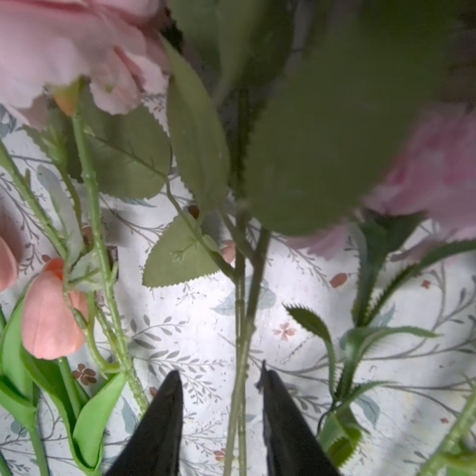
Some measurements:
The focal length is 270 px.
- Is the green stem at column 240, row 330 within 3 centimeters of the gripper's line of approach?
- Yes
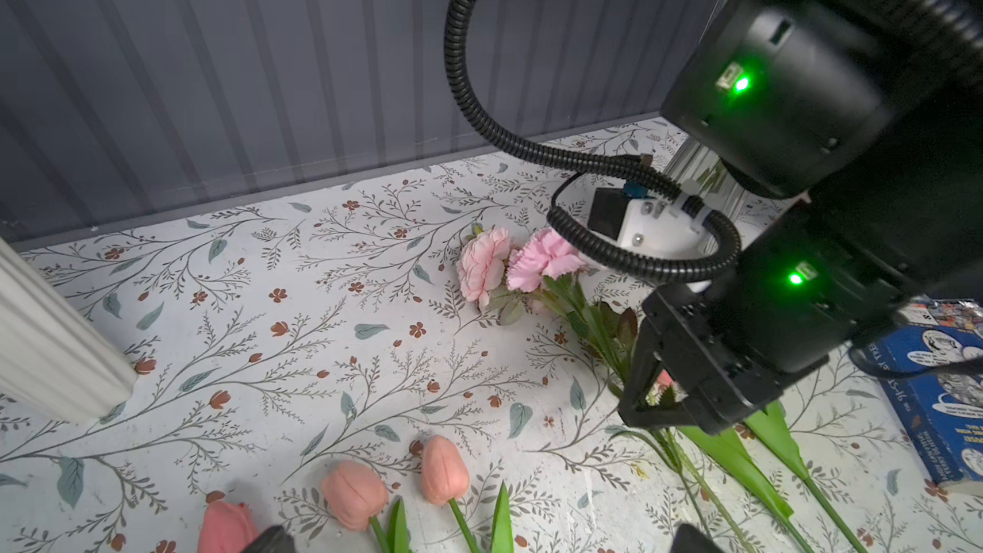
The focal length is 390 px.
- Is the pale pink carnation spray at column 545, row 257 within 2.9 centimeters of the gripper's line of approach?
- No
